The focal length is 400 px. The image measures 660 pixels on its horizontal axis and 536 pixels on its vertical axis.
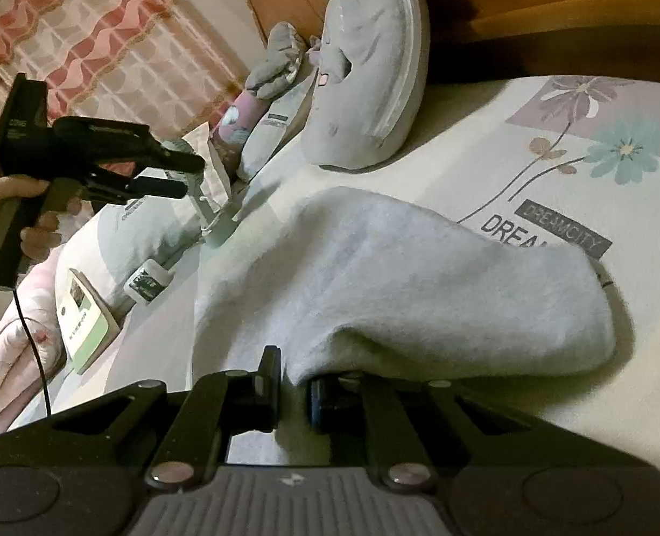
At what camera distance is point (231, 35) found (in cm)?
221.0

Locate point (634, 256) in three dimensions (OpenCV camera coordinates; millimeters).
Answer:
(141, -4, 144)

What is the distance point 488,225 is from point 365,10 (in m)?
0.301

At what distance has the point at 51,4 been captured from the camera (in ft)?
5.614

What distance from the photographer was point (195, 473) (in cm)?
5.5

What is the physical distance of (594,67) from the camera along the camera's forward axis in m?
0.251

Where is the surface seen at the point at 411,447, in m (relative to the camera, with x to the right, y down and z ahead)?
(0.015, 0.032, 0.066)

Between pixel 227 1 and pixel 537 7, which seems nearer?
pixel 537 7

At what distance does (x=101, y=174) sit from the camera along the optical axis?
28.0cm

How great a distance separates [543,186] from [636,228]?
80 millimetres

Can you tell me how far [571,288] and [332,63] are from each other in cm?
53.8

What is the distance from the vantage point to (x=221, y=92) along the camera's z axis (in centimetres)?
230.0

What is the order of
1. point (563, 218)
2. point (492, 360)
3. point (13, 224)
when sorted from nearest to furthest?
1. point (492, 360)
2. point (563, 218)
3. point (13, 224)

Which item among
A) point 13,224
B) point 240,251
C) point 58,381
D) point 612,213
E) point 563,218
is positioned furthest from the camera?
point 58,381

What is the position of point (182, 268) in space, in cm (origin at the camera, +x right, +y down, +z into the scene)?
(-28.7, 0.1, 74.5)

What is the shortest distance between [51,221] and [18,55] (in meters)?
2.759

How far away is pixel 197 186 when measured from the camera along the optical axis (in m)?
0.660

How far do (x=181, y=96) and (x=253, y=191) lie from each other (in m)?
1.893

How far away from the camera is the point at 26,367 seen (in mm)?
1015

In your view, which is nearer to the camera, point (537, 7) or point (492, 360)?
point (492, 360)

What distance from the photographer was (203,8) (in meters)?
2.091

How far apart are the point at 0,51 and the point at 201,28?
1471mm

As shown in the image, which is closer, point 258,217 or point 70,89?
point 258,217
